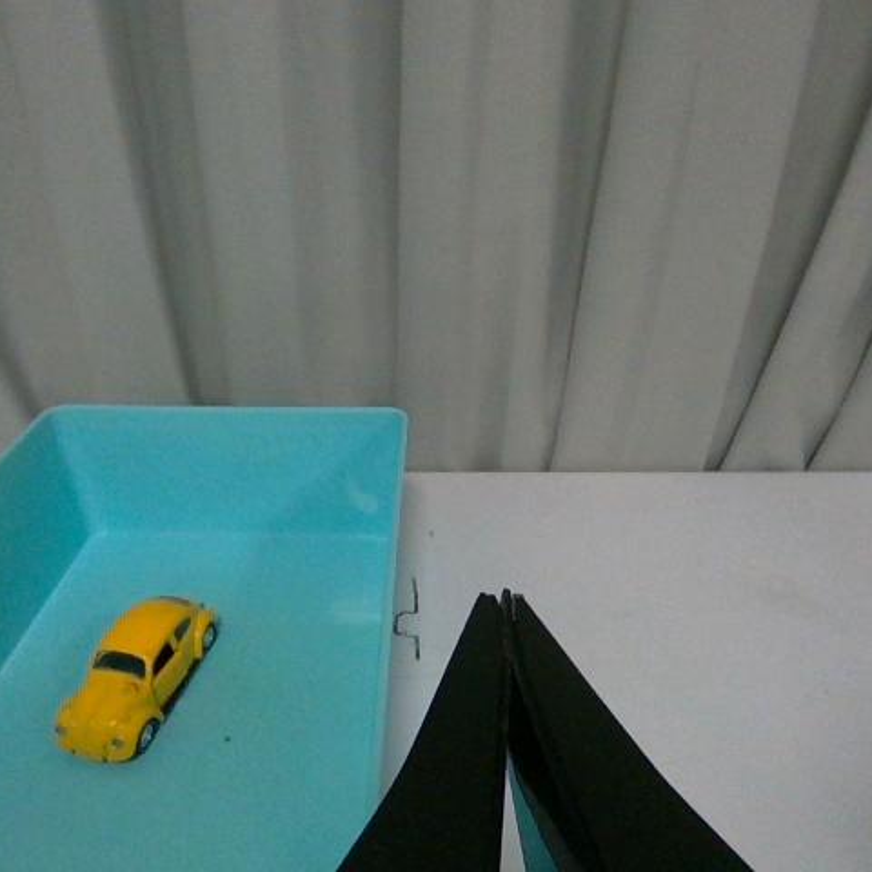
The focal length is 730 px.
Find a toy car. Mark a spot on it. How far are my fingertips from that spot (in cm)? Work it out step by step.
Where the fingertips would meet: pixel (484, 599), depth ≈ 10.2 cm
Toy car: pixel (144, 658), depth ≈ 37.0 cm
Ahead = object depth − fingertip depth = 37.0 − 10.2 = 26.8 cm
Right of the fingertips ≈ -15.1 cm
Down from the fingertips ≈ 8.7 cm
Distance = √(ahead² + right² + down²) = √(26.8² + (-15.1)² + 8.7²) = 32.0 cm
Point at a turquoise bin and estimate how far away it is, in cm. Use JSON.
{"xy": [64, 554], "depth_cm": 48.4}
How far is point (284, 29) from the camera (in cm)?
40.9
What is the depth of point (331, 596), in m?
0.469
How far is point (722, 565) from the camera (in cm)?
50.6
